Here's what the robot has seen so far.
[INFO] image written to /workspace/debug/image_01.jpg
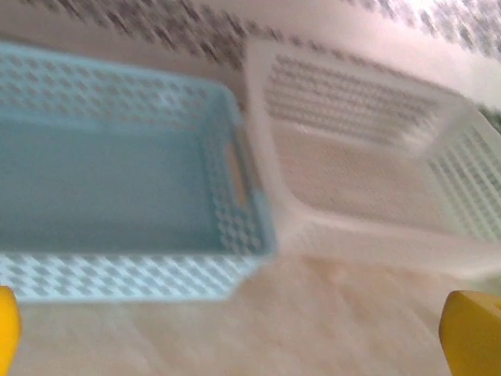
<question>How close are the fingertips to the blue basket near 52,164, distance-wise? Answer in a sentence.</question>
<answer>I'd put it at 13.6 in.</answer>
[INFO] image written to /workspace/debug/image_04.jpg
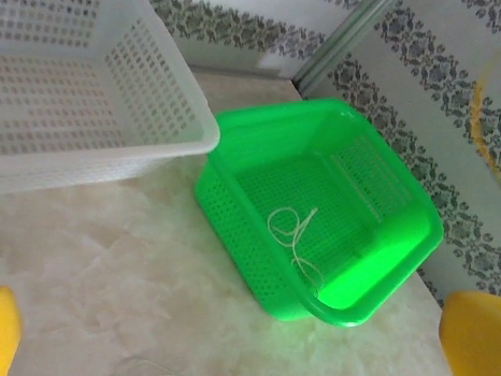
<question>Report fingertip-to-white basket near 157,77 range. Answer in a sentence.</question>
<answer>That's about 16.9 in.</answer>
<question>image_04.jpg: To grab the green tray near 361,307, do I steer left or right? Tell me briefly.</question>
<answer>Going by the photo, right.</answer>
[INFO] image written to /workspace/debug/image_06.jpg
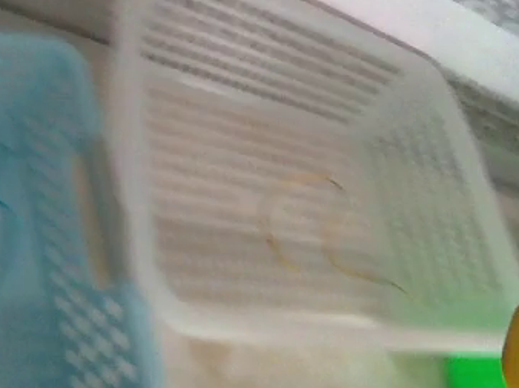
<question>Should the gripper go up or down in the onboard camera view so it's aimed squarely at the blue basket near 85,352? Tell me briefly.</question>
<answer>Down.</answer>
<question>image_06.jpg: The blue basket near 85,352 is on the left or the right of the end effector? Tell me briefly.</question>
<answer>left</answer>
